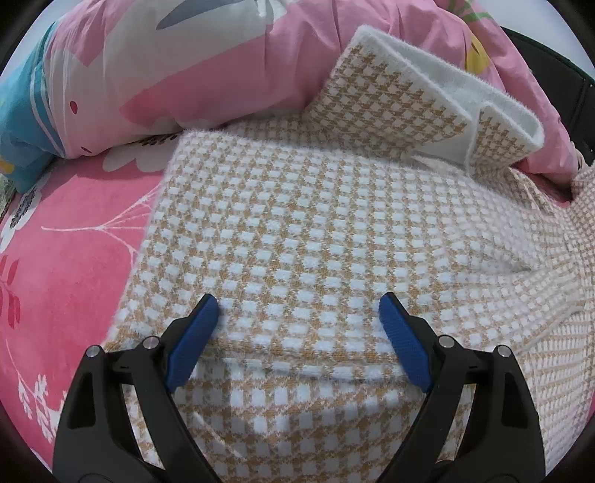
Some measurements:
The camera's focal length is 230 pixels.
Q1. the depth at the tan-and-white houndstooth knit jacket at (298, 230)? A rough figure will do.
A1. 142 millimetres

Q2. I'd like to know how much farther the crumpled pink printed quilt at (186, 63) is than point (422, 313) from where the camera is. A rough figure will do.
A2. 37 millimetres

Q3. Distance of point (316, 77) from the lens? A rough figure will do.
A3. 172 millimetres

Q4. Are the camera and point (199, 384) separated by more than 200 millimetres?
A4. no

